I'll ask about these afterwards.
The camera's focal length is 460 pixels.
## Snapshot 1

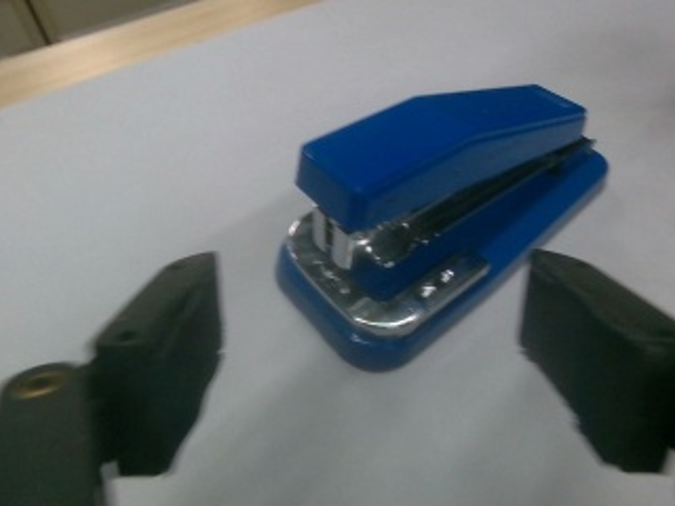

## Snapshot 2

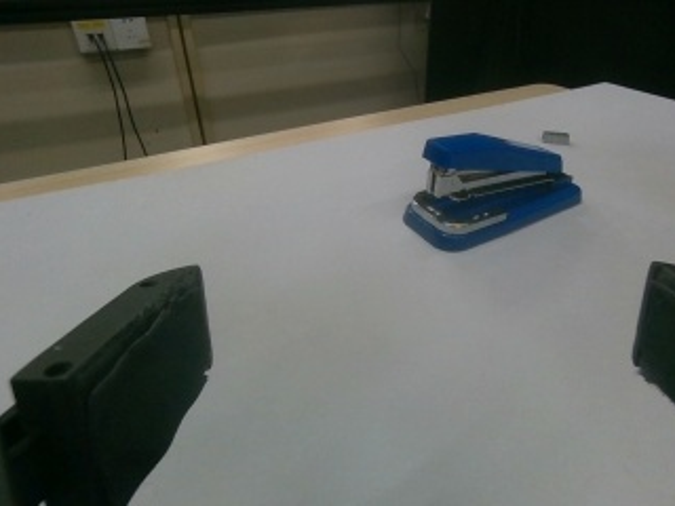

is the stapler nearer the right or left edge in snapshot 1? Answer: right
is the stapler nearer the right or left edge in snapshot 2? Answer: right
